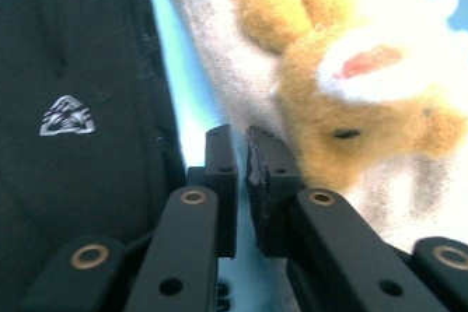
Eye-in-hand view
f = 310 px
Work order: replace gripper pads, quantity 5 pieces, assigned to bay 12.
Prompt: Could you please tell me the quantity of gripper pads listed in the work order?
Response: The work order lists a quantity of 5 pieces.

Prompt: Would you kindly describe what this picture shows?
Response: A dark two-fingered gripper reaches over a light blue surface, with a black item on the left and a golden-orange plush animal lying on a pale, fuzzy material on the right.

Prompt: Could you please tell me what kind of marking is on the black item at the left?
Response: It has a small, pale logo with a roughly triangular, striped design.

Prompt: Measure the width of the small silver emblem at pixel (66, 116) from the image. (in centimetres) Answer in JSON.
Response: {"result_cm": 1.3}

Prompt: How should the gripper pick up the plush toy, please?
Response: Please close the jaws gently around its soft body, avoiding a hard squeeze or a pull on the face.

